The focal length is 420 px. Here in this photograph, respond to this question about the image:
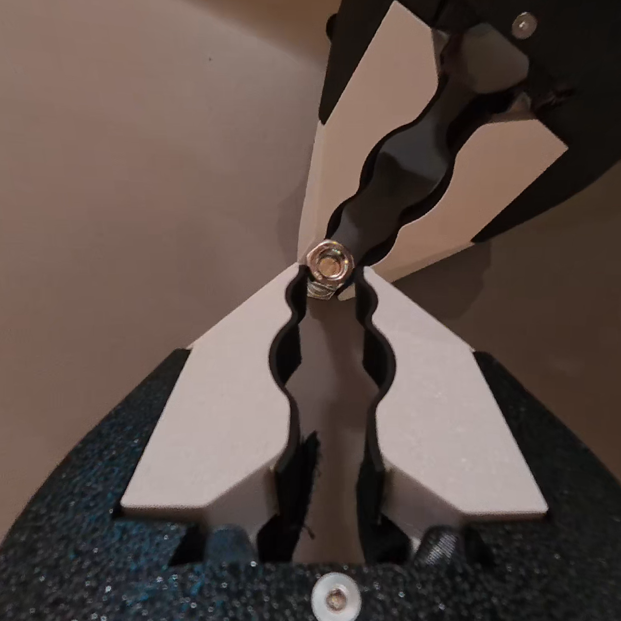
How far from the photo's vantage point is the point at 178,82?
200mm

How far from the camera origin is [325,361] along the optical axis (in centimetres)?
19.0

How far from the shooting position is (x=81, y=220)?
0.197 m

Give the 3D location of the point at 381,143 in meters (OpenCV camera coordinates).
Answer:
(0.025, -0.057, 0.141)

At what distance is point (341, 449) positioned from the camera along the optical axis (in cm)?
18.7

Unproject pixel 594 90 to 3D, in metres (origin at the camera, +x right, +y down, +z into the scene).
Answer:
(0.077, -0.059, 0.108)

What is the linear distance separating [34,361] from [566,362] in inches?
9.55

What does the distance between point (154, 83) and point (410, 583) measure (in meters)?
0.222

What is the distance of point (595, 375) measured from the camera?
185mm

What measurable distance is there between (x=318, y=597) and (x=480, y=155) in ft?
0.413

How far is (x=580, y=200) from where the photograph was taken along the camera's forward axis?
0.190 m

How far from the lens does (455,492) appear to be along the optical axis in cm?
6.4

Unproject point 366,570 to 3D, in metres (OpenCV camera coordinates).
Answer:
(0.007, 0.033, 0.052)

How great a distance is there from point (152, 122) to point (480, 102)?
0.155m

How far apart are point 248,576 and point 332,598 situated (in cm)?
1.1

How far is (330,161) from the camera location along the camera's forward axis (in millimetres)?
145

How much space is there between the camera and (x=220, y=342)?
0.098 m
